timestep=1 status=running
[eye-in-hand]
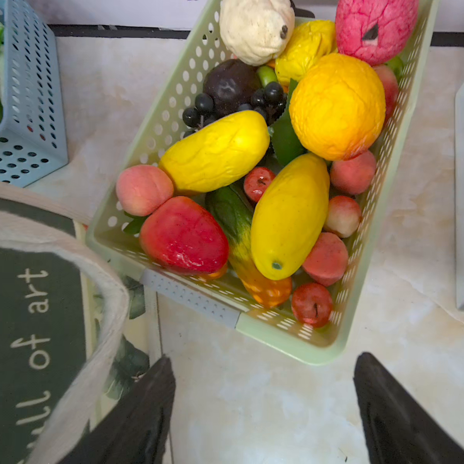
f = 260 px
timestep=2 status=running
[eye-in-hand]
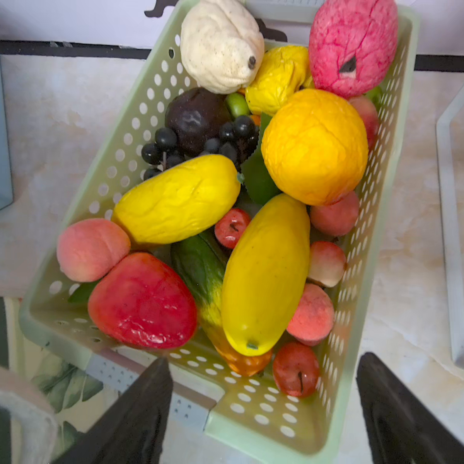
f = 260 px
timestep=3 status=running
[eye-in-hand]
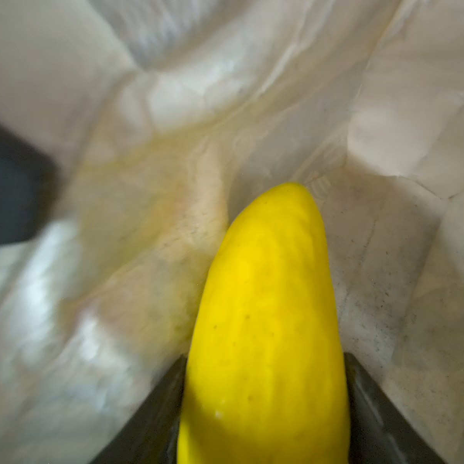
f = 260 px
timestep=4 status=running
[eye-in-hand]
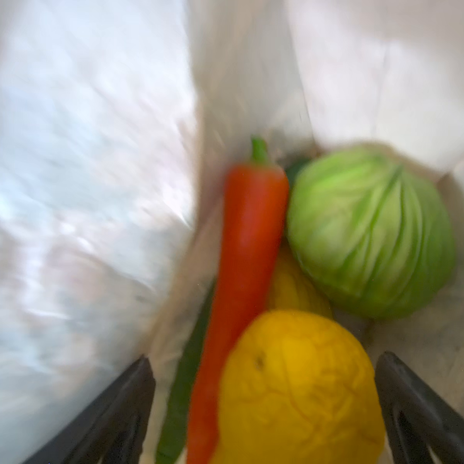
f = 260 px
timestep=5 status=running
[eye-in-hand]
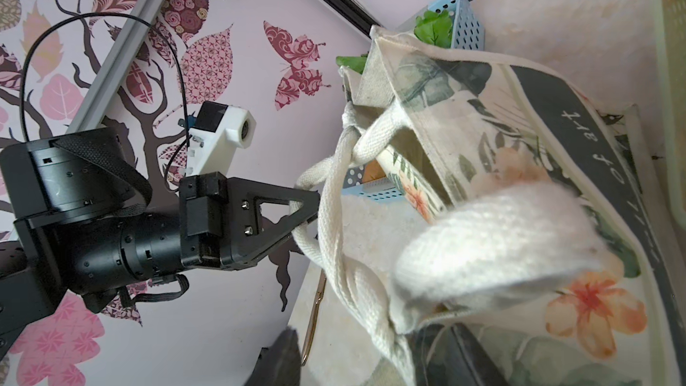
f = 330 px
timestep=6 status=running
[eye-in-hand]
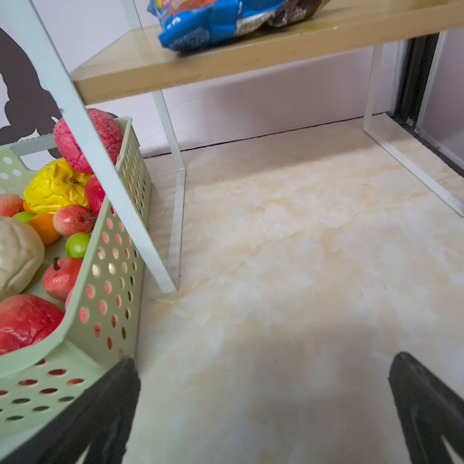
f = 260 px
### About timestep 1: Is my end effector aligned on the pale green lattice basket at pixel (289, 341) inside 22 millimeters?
no

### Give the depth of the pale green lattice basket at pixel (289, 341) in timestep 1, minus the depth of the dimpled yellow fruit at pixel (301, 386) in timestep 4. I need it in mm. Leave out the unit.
59

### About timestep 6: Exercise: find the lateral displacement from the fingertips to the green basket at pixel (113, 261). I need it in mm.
left by 106

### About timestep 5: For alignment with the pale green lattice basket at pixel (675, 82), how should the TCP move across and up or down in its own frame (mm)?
right by 225 and up by 26

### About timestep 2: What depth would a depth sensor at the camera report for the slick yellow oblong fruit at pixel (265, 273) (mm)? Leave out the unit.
157

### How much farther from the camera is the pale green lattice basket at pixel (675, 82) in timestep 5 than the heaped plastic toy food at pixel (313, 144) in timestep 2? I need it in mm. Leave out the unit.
77

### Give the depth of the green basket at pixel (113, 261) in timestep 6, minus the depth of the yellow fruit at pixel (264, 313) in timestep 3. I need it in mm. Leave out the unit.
106

